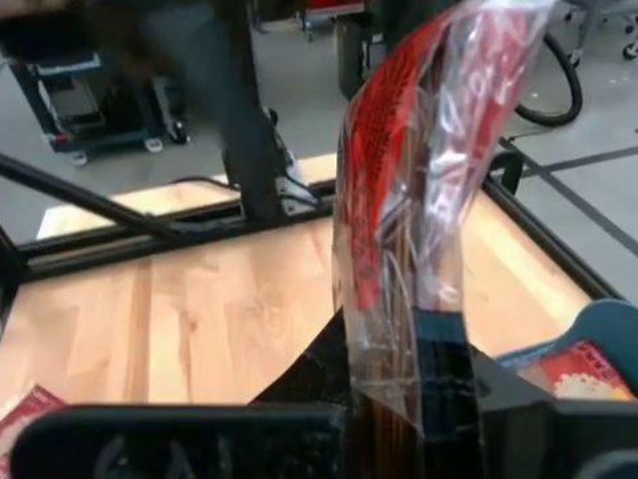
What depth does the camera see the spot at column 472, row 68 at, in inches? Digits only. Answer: 3
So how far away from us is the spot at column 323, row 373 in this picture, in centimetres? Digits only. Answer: 7
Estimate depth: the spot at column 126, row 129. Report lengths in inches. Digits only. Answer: 104
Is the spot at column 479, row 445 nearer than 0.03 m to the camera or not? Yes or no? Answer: no
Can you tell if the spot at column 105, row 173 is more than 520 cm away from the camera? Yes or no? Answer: no
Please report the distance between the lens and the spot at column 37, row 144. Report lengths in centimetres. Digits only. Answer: 271
